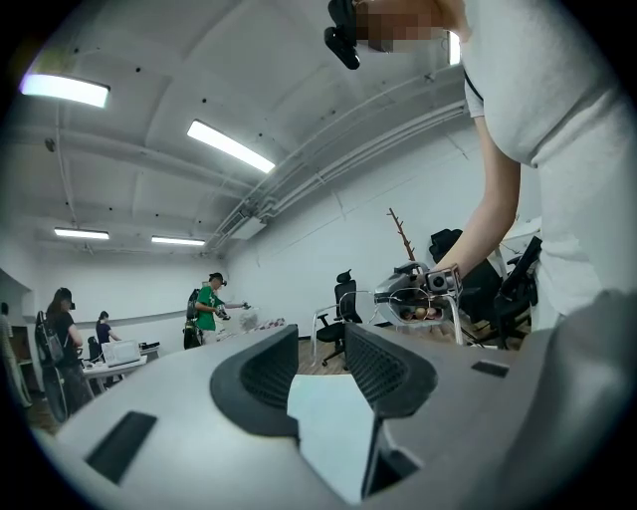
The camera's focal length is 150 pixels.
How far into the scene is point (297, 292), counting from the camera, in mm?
3276 millimeters.
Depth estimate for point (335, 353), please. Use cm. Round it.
182 centimeters.
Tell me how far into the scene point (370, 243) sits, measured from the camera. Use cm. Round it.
265 centimeters.
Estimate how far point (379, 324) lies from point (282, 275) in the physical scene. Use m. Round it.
2.35 meters.
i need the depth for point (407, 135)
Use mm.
1996 millimeters.
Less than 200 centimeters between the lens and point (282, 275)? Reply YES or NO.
NO.
